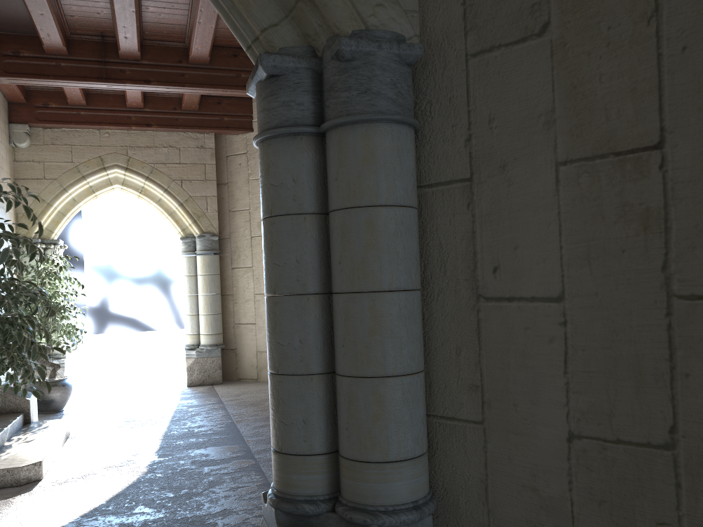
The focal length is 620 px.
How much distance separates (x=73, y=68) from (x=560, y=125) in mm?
5012

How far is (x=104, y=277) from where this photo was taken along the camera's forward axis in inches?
341

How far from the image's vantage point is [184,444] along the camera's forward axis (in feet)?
14.3

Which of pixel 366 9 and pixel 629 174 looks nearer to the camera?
pixel 629 174

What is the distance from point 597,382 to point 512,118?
0.71m

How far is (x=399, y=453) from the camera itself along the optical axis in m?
1.67

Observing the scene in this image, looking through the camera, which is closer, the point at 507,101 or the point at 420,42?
the point at 507,101

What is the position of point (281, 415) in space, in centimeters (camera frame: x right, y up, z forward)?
(-21, -45, 180)

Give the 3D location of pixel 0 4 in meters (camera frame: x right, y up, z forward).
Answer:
(-2.65, 1.95, 4.78)

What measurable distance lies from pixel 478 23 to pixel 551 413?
106 centimetres

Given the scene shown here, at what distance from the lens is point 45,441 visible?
163 inches

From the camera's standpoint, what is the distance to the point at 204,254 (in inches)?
296

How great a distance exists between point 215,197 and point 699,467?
6.55 metres

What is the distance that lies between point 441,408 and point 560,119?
2.83ft

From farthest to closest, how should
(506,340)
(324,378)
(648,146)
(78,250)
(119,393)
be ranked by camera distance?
(78,250) > (119,393) > (324,378) > (506,340) > (648,146)

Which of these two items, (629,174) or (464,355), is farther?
(464,355)

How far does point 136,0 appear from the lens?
449cm

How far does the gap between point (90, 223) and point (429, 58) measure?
307 inches

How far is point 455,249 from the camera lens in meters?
1.77

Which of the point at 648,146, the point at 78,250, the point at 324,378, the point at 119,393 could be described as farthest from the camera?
the point at 78,250

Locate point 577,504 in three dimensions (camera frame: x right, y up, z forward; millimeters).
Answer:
(564, -601, 1519)

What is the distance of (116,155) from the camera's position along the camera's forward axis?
7.02m

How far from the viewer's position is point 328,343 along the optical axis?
5.90ft
